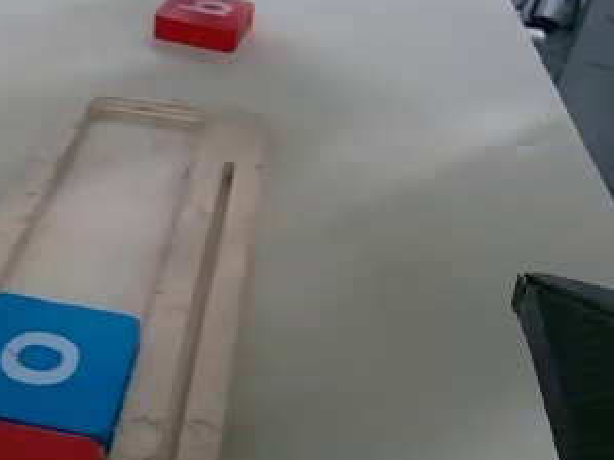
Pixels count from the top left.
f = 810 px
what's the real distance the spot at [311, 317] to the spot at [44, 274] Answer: ~2.3 inches
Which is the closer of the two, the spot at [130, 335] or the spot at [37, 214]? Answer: The spot at [130, 335]
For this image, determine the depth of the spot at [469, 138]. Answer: ~10.4 inches
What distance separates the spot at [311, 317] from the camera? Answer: ~7.1 inches
